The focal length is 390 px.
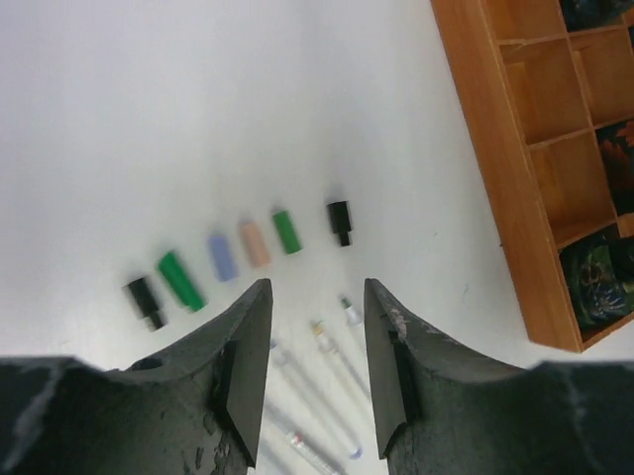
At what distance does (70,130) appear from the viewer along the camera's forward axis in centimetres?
23.2

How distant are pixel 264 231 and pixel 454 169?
0.579ft

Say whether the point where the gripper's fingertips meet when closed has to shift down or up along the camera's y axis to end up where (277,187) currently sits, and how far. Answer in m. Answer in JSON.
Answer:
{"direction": "up", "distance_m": 0.054}

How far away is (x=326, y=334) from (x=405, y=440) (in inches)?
8.42

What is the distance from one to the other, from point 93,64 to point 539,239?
1.135 ft

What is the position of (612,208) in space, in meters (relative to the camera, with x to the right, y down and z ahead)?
(0.253, -0.025, 0.333)

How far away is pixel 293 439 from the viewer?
26.3 centimetres

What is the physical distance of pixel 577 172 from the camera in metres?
0.352

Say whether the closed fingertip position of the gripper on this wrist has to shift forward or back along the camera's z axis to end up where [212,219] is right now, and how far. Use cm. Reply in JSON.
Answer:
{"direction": "forward", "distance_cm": 11.1}

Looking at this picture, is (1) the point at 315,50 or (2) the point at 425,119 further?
(2) the point at 425,119

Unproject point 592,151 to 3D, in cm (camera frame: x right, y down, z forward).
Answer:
(23.7, -7.5, 33.5)

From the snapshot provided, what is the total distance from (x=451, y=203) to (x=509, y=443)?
31.0 centimetres

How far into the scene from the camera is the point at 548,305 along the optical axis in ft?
1.067

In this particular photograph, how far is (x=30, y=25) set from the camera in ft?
0.746

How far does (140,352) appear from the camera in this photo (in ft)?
0.785

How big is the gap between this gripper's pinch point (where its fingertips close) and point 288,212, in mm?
136

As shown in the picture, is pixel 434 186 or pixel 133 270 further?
pixel 434 186

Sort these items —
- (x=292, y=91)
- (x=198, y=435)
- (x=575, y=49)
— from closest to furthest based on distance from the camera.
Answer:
(x=198, y=435) < (x=292, y=91) < (x=575, y=49)

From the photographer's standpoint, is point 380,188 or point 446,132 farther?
point 446,132

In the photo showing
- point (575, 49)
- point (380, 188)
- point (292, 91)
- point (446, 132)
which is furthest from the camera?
point (575, 49)

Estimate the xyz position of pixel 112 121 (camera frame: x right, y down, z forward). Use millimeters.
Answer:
(-132, -73, 241)

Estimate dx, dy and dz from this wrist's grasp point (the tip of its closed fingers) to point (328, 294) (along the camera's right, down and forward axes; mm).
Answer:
(6, 23, 138)

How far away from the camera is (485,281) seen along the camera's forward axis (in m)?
0.342

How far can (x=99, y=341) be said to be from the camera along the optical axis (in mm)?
232

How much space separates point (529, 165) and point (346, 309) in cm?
18.3

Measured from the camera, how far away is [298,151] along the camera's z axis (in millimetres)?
285

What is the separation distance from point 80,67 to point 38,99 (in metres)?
0.031
